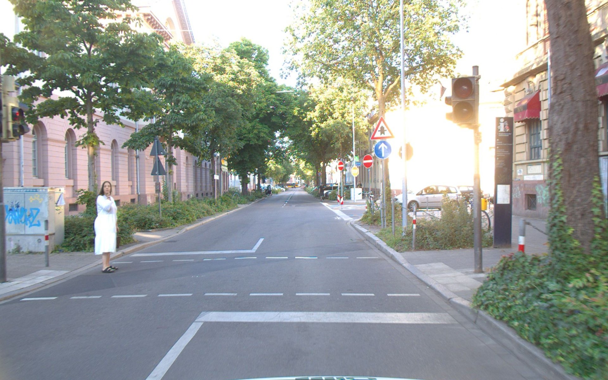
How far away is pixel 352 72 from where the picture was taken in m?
21.1

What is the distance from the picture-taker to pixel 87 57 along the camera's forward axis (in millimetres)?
16367

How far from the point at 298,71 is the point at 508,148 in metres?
13.3

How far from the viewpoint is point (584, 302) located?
427cm

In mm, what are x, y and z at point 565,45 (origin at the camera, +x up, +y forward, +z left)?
(1329, 5045, -2526)

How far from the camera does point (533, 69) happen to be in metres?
18.2

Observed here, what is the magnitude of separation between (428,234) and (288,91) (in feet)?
125

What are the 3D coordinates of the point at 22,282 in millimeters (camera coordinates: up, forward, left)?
(-1577, 8819, 4948)

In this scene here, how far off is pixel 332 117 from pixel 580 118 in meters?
47.3

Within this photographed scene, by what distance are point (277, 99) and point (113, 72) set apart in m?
35.8

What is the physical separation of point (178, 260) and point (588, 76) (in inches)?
359

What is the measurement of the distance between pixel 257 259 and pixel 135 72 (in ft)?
22.0

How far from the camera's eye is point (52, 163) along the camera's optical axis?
23590 millimetres

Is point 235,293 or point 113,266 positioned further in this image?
point 113,266

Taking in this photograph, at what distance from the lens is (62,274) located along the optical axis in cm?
981

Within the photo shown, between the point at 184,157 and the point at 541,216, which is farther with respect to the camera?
the point at 184,157

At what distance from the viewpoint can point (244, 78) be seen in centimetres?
3530

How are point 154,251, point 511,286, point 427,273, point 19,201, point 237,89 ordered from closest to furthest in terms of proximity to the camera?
point 511,286 → point 427,273 → point 19,201 → point 154,251 → point 237,89

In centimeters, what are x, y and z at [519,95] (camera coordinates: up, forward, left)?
(336, 1977, -814)

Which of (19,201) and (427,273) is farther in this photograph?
(19,201)

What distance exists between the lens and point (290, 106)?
4988cm

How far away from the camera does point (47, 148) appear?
2322 centimetres

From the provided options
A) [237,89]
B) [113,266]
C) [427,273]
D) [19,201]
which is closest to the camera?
[427,273]
